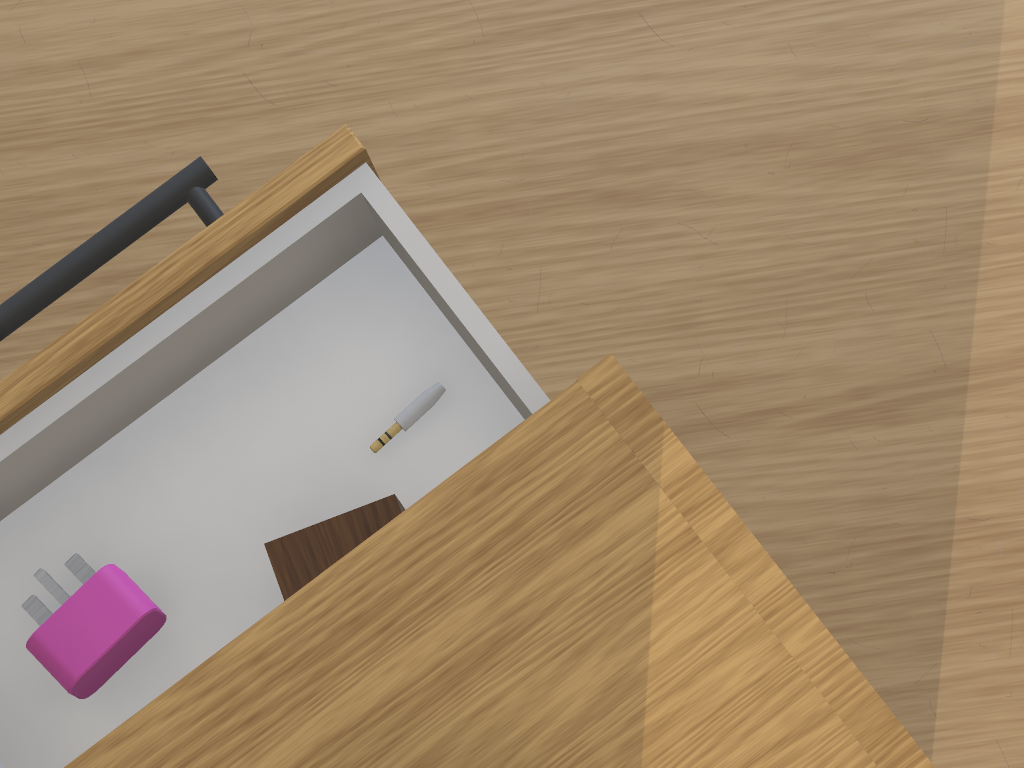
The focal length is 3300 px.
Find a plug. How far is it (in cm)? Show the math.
Position in the image: (410, 414)
Opposite edges: (372, 450), (442, 386)
Span in the image = sqrt((442 - 372)^2 + (450 - 386)^2) = 95 px
Actual span ≈ 3.5 cm
Depth = focal length * actual span / span in the image = 3300 * 3.5 / 95 = 121.6 cm
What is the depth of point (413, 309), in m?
1.246
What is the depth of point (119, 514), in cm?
123.9
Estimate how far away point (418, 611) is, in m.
1.127
